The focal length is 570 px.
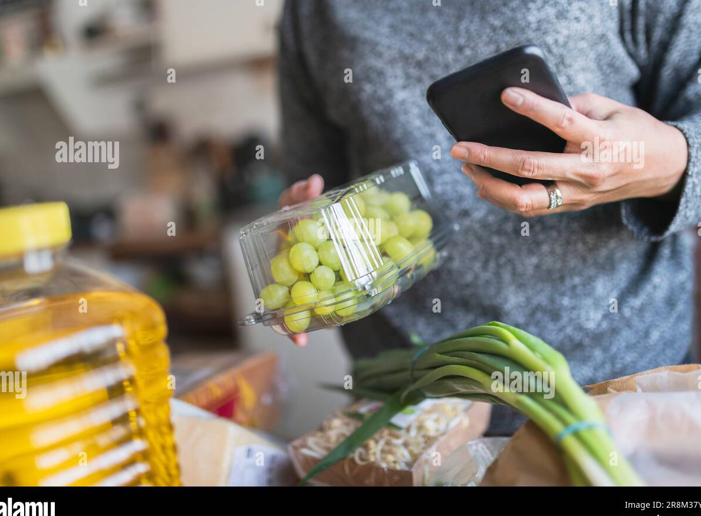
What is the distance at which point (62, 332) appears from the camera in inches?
21.9

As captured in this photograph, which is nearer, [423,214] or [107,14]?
[423,214]

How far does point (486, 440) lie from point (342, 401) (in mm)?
541

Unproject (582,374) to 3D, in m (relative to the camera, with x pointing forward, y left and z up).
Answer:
(0.64, -0.26, -0.13)

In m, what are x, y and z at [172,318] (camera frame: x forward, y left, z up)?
(2.63, 0.82, -0.28)

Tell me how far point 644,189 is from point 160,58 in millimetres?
2542

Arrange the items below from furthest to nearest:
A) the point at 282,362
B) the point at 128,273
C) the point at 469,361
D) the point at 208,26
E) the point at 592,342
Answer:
the point at 128,273, the point at 208,26, the point at 282,362, the point at 592,342, the point at 469,361

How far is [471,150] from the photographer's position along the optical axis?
20.1 inches

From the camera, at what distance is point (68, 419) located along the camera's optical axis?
526 mm

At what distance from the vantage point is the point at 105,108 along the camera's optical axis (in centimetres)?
295

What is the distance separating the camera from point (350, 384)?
0.71 metres

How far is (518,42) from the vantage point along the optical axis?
679mm

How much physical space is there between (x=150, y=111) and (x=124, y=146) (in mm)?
246

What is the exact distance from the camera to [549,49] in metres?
0.67

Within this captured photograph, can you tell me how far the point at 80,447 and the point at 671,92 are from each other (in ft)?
2.56

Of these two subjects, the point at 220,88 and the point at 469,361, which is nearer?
the point at 469,361

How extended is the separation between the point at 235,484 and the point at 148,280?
240 centimetres

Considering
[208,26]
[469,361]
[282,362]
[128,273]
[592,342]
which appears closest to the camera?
[469,361]

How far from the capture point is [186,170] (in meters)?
2.87

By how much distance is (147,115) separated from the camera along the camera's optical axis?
120 inches

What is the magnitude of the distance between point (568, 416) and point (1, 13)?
3.77 m

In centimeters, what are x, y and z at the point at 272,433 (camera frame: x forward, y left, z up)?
(87, 12, -27)

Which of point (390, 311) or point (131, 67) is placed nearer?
point (390, 311)
